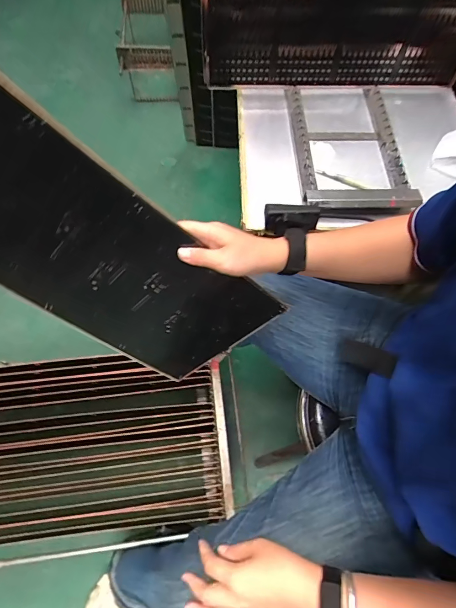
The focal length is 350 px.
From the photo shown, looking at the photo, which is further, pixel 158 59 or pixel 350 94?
pixel 158 59

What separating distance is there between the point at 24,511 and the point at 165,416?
301mm

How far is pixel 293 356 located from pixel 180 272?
252 mm

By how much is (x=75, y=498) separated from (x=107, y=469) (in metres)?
0.071

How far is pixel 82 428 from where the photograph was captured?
71.4cm

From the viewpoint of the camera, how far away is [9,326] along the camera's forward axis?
105.5 centimetres

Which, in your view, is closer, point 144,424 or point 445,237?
point 445,237

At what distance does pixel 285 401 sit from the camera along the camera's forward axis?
97.7 centimetres

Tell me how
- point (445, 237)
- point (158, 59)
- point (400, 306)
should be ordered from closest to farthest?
point (445, 237), point (400, 306), point (158, 59)

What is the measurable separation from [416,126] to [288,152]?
0.854 feet

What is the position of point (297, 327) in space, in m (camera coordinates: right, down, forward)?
(0.112, 0.038, 0.566)

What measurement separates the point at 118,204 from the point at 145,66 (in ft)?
4.067

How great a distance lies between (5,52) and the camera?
1.466 meters

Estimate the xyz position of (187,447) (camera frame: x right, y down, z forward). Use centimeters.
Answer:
(-8.3, 29.1, 71.0)

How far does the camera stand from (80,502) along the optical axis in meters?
0.651

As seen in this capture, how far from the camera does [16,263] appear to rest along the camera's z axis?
0.447 meters

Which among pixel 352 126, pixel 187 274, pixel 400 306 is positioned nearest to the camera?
pixel 187 274

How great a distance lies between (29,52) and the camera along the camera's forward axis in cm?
144.9

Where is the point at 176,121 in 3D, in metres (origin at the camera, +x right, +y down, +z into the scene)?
(-0.206, -0.724, 1.386)

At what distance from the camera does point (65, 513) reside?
0.642 m

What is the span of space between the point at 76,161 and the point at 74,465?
584mm

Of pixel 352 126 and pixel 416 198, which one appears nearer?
pixel 416 198

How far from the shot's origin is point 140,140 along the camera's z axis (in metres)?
1.428
